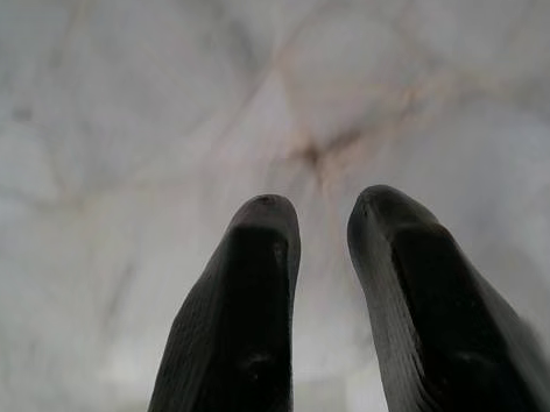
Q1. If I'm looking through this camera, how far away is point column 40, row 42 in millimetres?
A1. By my estimate, point column 40, row 42 is 800 millimeters from the camera.

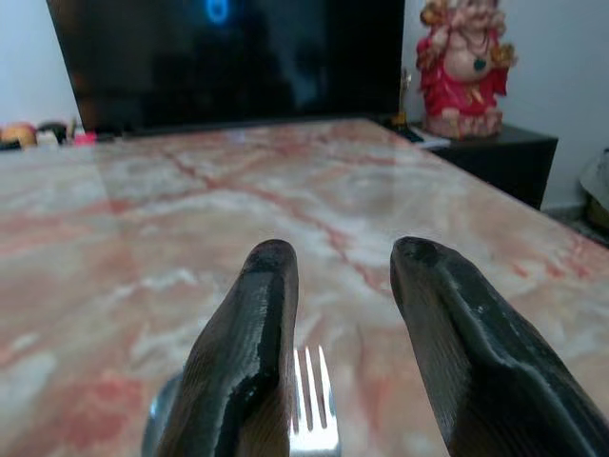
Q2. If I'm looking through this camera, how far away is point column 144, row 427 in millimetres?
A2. By my estimate, point column 144, row 427 is 164 millimeters from the camera.

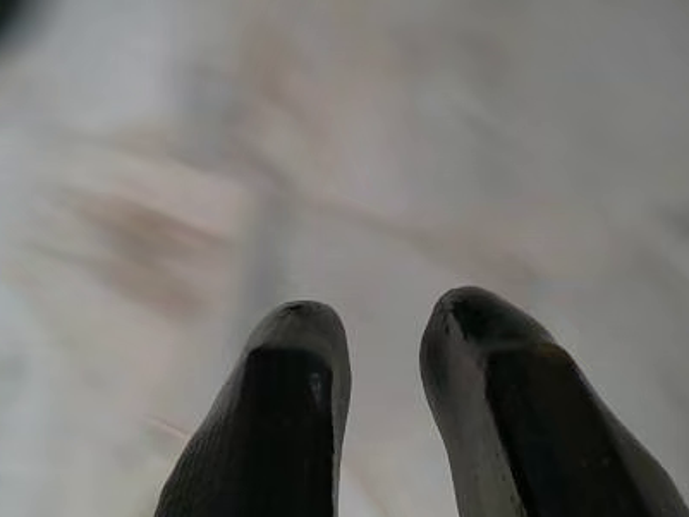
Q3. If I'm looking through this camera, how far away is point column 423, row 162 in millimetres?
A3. By my estimate, point column 423, row 162 is 822 millimeters from the camera.

